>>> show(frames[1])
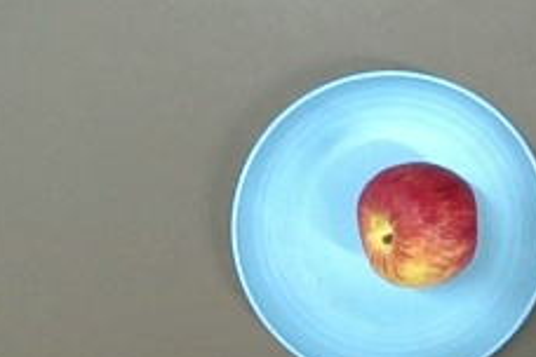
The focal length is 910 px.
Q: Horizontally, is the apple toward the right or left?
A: Right.
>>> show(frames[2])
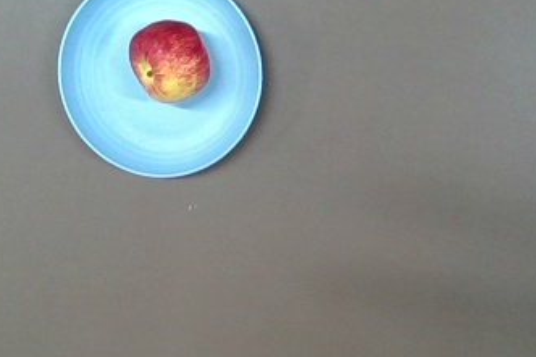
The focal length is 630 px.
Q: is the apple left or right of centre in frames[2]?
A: Left.
